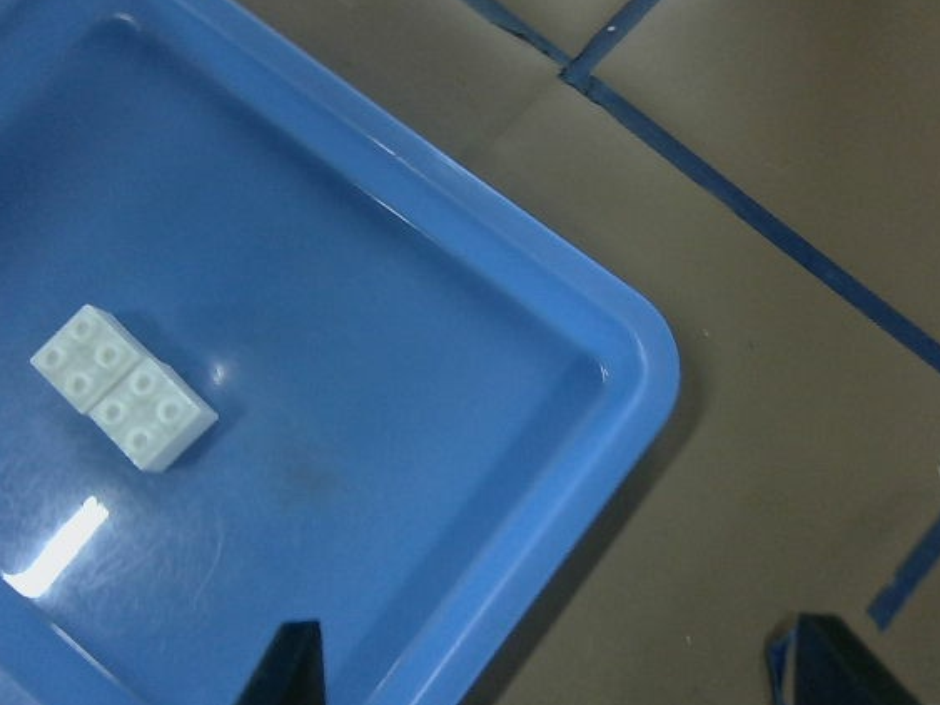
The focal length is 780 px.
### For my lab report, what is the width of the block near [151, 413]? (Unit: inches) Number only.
1.4

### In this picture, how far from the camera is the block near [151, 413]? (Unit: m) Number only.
0.302

